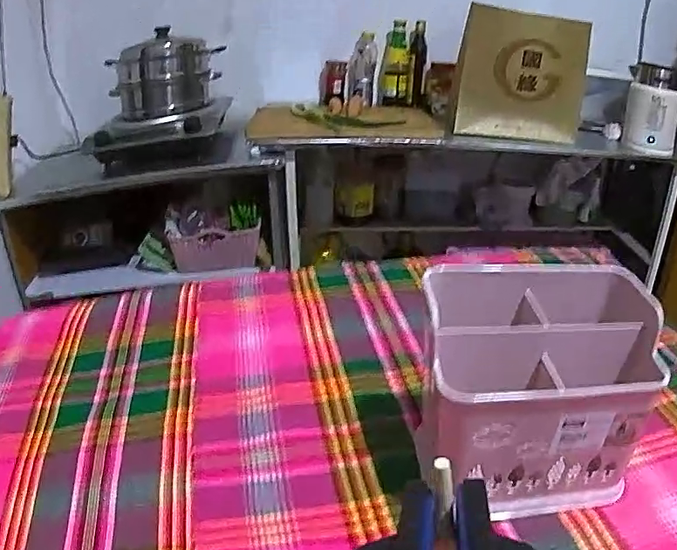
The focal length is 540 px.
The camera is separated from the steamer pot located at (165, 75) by 117 cm.
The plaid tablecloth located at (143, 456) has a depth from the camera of 38 cm.
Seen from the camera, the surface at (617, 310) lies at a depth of 34 cm.
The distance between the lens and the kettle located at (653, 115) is 113 cm.
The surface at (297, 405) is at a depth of 43 cm.
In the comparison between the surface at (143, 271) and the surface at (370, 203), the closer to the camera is the surface at (143, 271).
